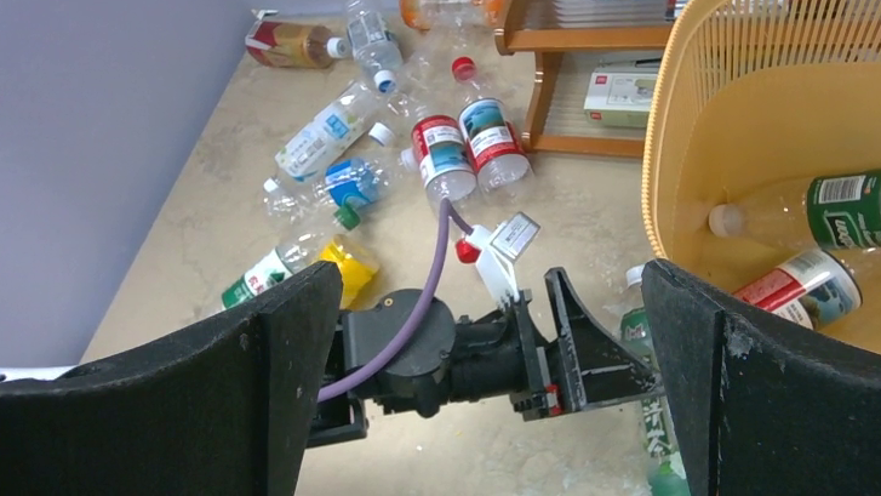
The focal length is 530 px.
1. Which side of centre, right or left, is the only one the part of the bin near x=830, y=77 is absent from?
left
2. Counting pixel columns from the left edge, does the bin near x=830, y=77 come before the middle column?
no
